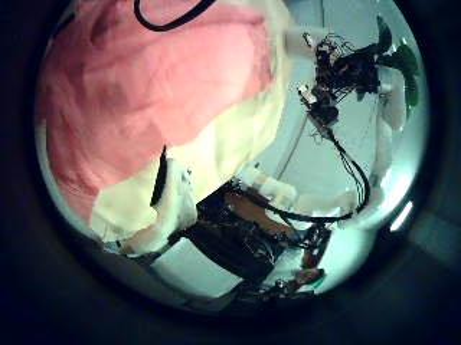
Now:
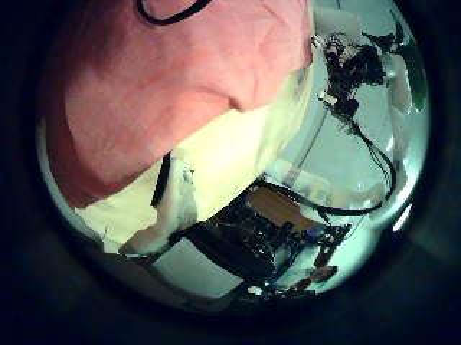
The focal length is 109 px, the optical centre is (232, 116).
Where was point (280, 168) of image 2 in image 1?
[248, 174]
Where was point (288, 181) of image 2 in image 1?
[255, 187]
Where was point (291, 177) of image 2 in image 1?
[258, 183]
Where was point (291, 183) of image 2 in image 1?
[258, 188]
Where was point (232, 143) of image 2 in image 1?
[187, 155]
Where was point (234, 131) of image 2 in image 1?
[186, 148]
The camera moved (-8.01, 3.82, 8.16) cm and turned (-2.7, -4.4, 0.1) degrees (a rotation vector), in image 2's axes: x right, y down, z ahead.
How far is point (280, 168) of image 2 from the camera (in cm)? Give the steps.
Match in image 1: (248, 174)
Lens distortion: too large to triangulate
Estimated depth: about 40.2 cm
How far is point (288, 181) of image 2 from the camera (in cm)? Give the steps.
Match in image 1: (255, 187)
Lens distortion: too large to triangulate
Estimated depth: about 36.4 cm
